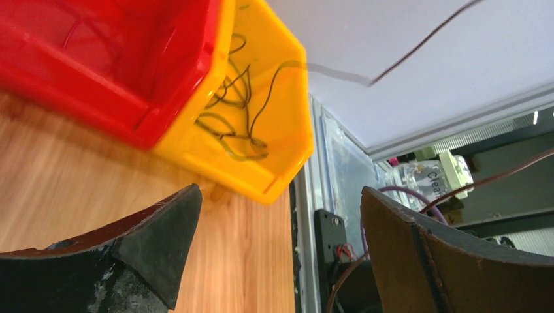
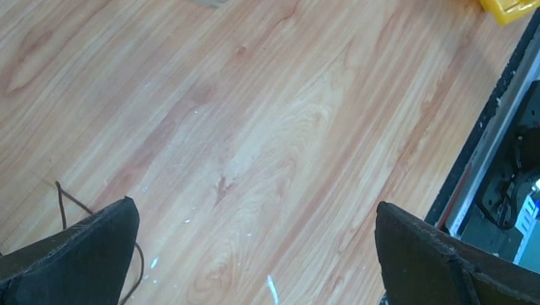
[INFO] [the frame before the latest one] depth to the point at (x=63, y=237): 6.0in
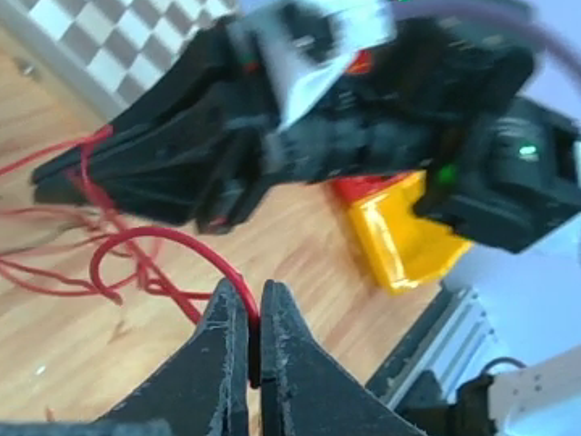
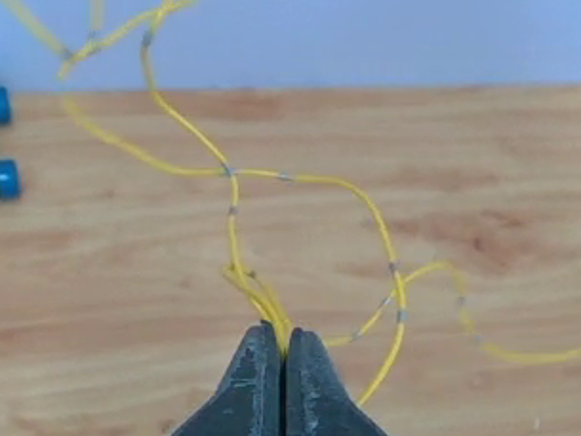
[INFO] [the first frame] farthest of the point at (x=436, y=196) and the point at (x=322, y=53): The point at (x=436, y=196)
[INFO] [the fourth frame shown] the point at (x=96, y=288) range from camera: 21.5in
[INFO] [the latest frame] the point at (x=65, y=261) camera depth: 21.8in
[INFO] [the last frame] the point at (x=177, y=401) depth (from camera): 20.3in
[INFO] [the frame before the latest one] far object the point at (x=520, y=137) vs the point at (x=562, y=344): The point at (x=562, y=344)
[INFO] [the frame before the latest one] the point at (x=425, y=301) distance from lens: 36.9in
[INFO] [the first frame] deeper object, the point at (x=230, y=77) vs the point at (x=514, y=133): The point at (x=514, y=133)
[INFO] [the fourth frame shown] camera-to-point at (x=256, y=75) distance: 25.5in
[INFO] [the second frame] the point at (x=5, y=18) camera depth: 10.0in
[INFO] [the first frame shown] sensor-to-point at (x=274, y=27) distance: 11.5in
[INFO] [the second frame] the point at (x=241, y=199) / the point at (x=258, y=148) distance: 1.7in
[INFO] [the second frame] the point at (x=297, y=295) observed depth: 14.2in
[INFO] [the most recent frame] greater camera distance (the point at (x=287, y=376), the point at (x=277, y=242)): The point at (x=277, y=242)
